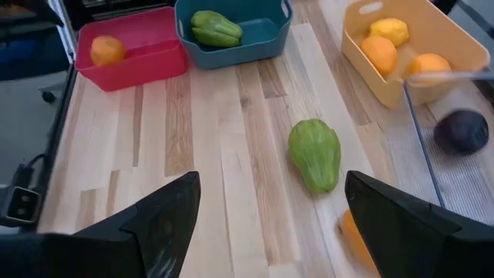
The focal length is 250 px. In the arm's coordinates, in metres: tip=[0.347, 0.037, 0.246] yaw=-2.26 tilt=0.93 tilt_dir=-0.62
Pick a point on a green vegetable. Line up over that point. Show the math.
Green vegetable: pixel (314, 147)
Going straight down, the gripper lands at: (278, 261)
Gap right in the picture ≈ 0.056 m
Gap up in the picture ≈ 0.130 m
Picture right, in the arm's axes = (cos(yaw), sin(yaw)) = (cos(-2.26), sin(-2.26)) = (-0.636, -0.772)
Picture up, in the arm's axes = (-sin(yaw), cos(yaw)) = (0.772, -0.636)
Move = gap right × picture right + gap up × picture up = 0.056 × (-0.636, -0.772) + 0.130 × (0.772, -0.636) = (0.065, -0.126) m
New position = tip + move = (0.347, 0.037) + (0.065, -0.126) = (0.412, -0.089) m
Length of the move = √(0.065² + (-0.126)²) = 0.142 m
Lined up already (within 0.02 m)? 0.142 ≥ 0.02, so no
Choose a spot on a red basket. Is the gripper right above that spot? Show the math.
Red basket: pixel (155, 61)
Going straight down, the gripper lands at: (278, 261)
Gap right in the picture ≈ -0.196 m
Gap up in the picture ≈ 0.313 m
Picture right, in the arm's axes = (cos(yaw), sin(yaw)) = (cos(-2.26), sin(-2.26)) = (-0.636, -0.772)
Picture up, in the arm's axes = (-sin(yaw), cos(yaw)) = (0.772, -0.636)
Move = gap right × picture right + gap up × picture up = -0.196 × (-0.636, -0.772) + 0.313 × (0.772, -0.636) = (0.366, -0.048) m
New position = tip + move = (0.347, 0.037) + (0.366, -0.048) = (0.713, -0.011) m
Length of the move = √(0.366² + (-0.048)²) = 0.369 m
Lined up (within 0.02 m)? 0.369 ≥ 0.02, so no
